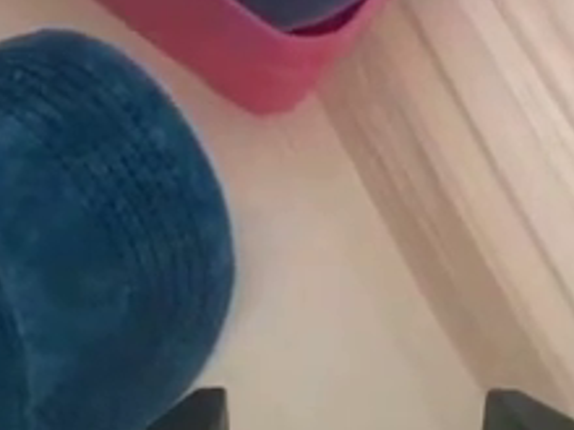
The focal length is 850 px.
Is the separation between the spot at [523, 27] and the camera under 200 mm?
no
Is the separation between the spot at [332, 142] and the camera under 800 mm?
yes
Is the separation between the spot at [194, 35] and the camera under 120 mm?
no
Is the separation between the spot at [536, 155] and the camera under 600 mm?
yes
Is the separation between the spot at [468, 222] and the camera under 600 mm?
yes
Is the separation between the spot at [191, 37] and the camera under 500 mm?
yes
